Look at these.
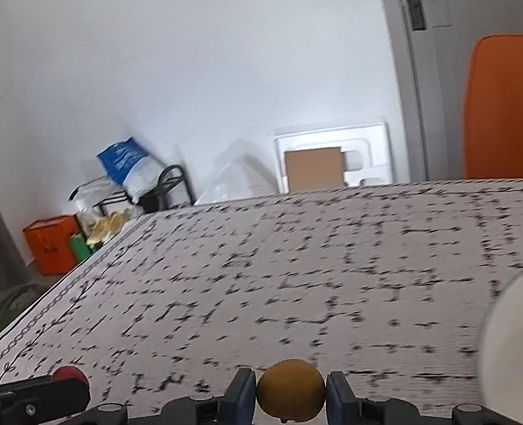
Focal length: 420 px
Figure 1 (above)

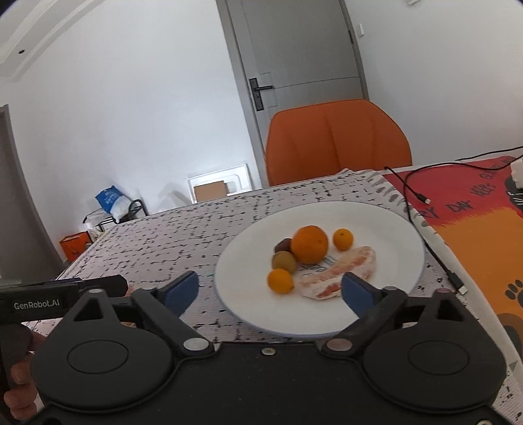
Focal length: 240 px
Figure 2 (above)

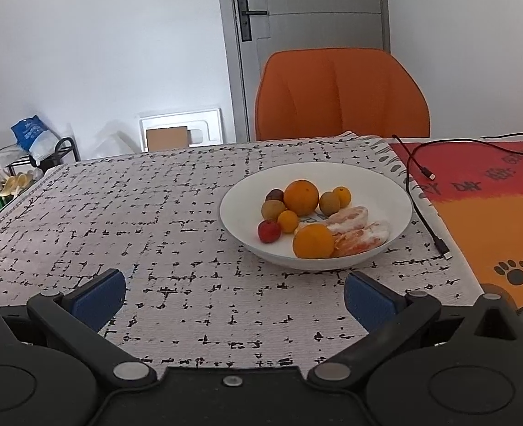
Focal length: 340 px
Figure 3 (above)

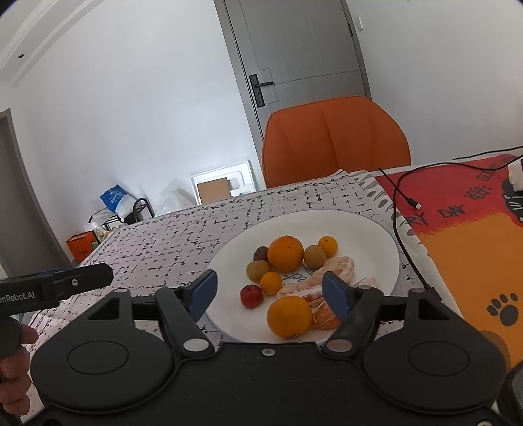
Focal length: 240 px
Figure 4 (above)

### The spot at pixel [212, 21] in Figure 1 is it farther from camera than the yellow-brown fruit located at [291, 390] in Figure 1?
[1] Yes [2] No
1

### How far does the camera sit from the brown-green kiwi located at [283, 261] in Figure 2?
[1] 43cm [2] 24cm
2

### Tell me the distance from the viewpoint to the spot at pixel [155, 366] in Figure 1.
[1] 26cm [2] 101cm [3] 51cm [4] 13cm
1

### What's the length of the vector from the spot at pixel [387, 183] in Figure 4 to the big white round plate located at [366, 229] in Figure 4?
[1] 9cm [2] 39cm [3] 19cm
3

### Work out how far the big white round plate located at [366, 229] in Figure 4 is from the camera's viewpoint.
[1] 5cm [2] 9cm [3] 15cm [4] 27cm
4

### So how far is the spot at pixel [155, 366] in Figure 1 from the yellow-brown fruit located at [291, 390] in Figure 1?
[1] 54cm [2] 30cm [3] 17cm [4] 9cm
3

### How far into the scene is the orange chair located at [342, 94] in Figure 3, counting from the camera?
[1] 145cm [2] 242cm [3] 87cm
3

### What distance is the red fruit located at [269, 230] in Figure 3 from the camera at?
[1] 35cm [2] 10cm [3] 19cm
1

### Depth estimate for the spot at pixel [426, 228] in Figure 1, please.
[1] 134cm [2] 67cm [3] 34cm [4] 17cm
3

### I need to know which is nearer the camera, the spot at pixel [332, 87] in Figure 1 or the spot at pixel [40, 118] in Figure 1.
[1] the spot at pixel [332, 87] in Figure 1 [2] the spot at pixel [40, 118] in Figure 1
1

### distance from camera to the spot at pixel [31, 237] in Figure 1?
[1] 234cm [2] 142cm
1

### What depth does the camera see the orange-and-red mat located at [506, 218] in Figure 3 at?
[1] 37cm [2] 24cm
1

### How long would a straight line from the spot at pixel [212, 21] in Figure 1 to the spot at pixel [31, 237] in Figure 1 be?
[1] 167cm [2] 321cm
1

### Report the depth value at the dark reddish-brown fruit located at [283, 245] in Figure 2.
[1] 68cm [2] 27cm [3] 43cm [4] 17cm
2

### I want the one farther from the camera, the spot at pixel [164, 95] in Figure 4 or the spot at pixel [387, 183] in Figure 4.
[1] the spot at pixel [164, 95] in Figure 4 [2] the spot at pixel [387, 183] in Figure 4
1

